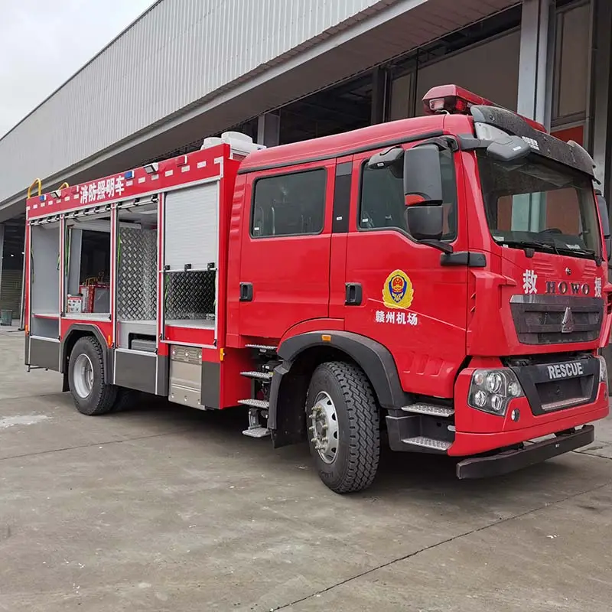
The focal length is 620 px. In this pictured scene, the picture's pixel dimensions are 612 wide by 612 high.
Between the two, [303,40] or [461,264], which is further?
[303,40]

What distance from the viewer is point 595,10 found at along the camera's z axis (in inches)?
372

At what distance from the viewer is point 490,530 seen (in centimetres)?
412

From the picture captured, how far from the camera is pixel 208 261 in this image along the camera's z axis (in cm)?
596

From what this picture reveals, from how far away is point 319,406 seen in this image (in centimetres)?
487

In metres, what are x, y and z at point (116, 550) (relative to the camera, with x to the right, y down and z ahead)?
(-1.14, 1.47, 3.74)

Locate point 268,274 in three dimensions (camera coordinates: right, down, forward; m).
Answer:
(-0.32, -0.27, 5.36)

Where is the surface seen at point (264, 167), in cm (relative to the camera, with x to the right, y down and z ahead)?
(-37, -124, 554)

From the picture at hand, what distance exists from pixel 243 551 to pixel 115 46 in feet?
52.8

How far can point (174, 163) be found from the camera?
6.44 metres

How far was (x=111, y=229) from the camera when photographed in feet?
24.9

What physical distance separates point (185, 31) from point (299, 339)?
416 inches

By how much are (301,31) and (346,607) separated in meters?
8.85

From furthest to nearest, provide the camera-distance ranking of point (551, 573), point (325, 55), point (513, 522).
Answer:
point (325, 55)
point (513, 522)
point (551, 573)

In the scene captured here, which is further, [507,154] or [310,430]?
[310,430]

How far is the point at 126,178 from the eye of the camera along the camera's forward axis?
7211 millimetres

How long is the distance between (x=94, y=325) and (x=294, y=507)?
4.35m

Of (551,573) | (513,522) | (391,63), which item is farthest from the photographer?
(391,63)

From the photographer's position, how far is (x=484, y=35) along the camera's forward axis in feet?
36.3

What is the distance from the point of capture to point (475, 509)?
179 inches

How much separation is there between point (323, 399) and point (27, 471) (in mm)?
2699

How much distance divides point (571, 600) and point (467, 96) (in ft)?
10.8
